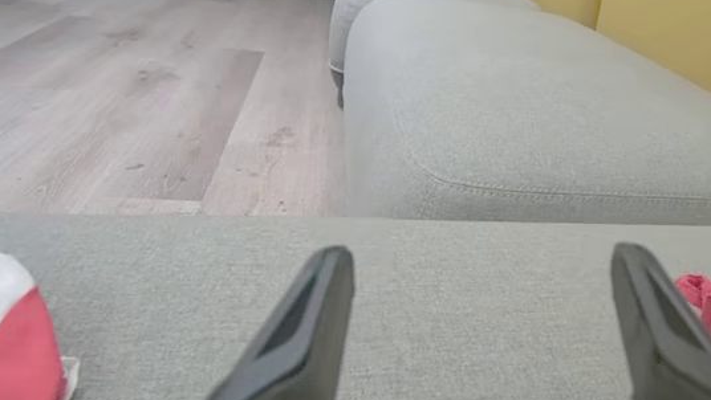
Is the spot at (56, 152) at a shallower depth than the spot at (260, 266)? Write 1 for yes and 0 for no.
0

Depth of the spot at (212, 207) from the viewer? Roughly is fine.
1240 mm

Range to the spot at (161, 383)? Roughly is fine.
258 mm

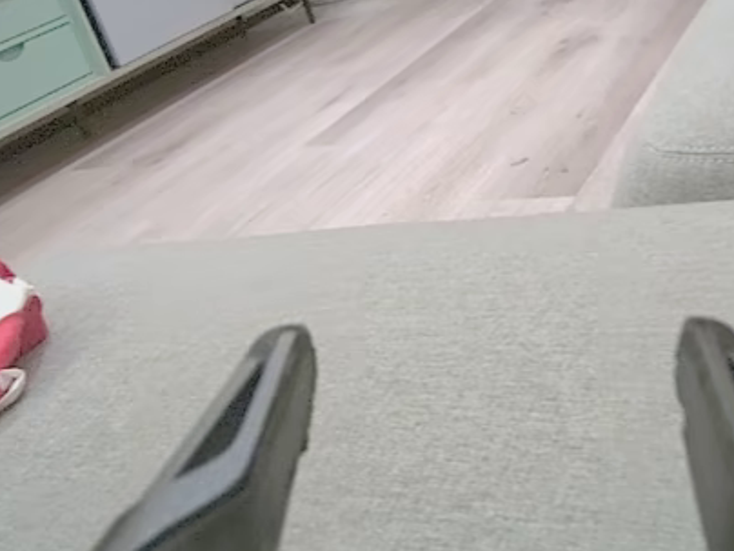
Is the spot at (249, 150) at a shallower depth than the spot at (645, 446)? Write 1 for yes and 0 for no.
0

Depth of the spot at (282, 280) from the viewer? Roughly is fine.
451 mm

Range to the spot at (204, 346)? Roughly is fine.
404 mm

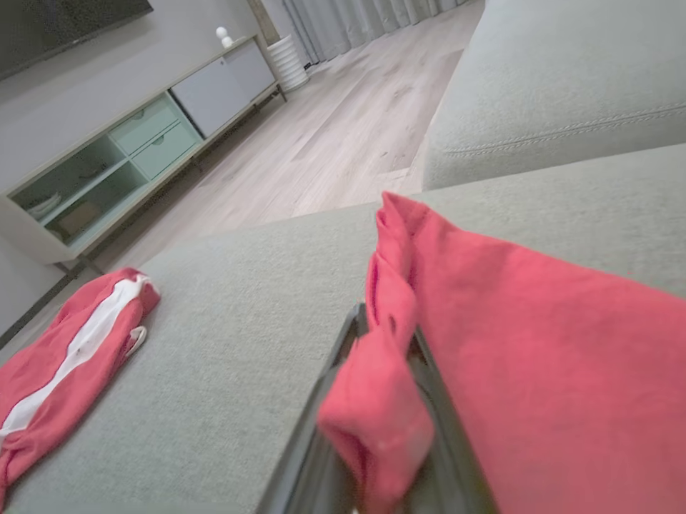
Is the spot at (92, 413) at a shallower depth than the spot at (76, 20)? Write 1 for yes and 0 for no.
1

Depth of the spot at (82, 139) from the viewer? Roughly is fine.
1804 mm

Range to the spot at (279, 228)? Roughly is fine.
415 mm

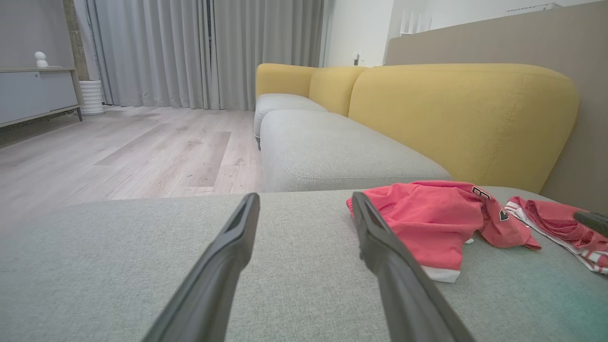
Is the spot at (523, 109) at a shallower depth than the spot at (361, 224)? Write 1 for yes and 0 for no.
0

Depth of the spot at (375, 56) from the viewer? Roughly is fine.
1888 mm

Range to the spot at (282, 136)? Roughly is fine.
912 mm

